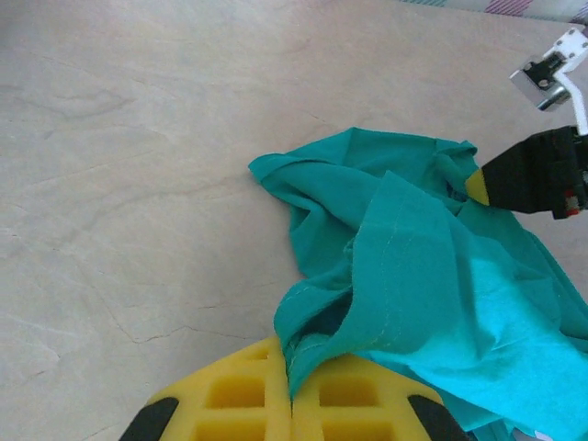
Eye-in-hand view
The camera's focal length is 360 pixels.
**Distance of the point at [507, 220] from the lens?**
Roughly 33.8 centimeters.

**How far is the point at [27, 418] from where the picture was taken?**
Roughly 21.8 centimeters.

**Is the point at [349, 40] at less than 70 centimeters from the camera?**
Yes.

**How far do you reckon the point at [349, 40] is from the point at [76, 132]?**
Roughly 35.5 centimeters.

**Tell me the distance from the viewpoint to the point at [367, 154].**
Roughly 37.1 centimeters.

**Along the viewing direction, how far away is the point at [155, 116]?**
Roughly 35.1 centimeters.

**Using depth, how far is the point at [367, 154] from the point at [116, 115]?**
Roughly 25.0 centimeters.

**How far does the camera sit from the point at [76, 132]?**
Roughly 32.3 centimeters.

